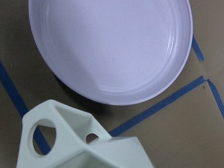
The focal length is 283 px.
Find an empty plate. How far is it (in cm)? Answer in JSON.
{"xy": [110, 25], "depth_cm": 34.4}
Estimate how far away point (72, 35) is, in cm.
32.1
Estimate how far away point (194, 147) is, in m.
0.397
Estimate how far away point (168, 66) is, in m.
0.368
